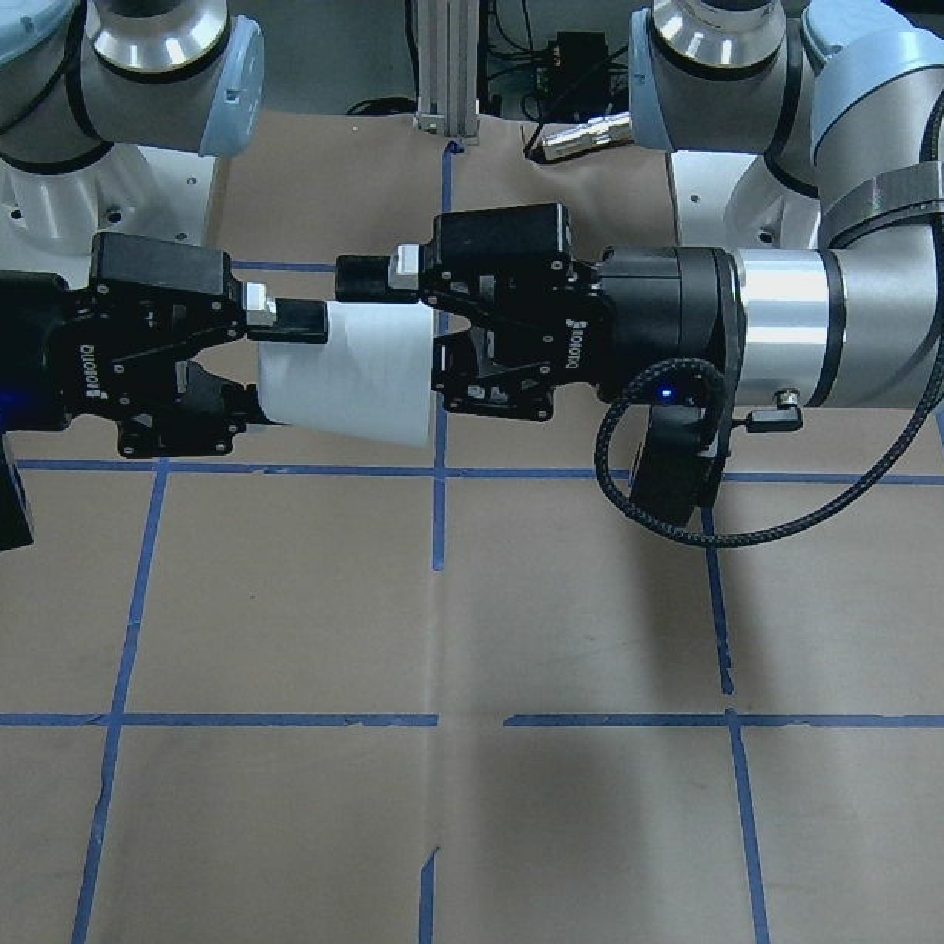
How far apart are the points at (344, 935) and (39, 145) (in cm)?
74.3
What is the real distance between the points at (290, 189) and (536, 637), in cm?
58.7
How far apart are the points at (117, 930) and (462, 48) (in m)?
0.898
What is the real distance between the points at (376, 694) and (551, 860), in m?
0.192
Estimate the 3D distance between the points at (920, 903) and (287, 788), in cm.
48.5
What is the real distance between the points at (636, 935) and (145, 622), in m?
0.467
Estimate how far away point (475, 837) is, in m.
0.807
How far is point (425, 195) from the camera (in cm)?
114.7
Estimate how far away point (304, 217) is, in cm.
112.0
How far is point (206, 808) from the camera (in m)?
0.809
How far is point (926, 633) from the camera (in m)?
0.911
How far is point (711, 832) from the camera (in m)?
0.816
